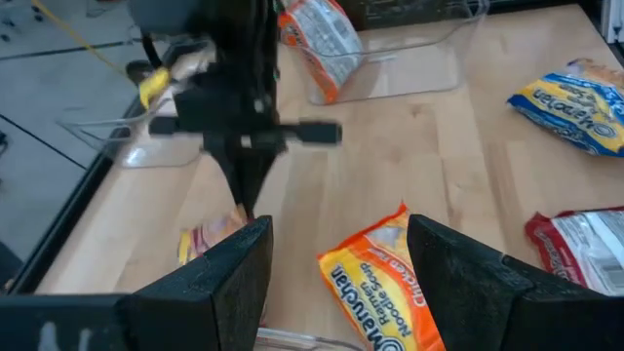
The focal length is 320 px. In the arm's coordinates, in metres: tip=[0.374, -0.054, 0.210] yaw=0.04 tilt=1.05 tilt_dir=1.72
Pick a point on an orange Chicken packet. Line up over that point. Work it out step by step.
Orange Chicken packet: at (375, 284)
Going straight down, the gripper lands: below the image
Error right in the image ≈ 0.009 m
Error up in the image ≈ 0.049 m
Image right, in the arm's axes = (cos(yaw), sin(yaw)) = (cos(0.04), sin(0.04)) = (0.999, 0.040)
Image up, in the arm's axes = (-sin(yaw), cos(yaw)) = (-0.040, 0.999)
Move = error right · image right + error up · image up = 0.009 · (0.999, 0.040) + 0.049 · (-0.040, 0.999) = (0.007, 0.049) m
New position = tip + move = (0.374, -0.054) + (0.007, 0.049) = (0.381, -0.005) m
Length of the move = √(0.007² + 0.049²) = 0.049 m
Lined up before the move (within 0.02 m)? 0.049 ≥ 0.02, so no
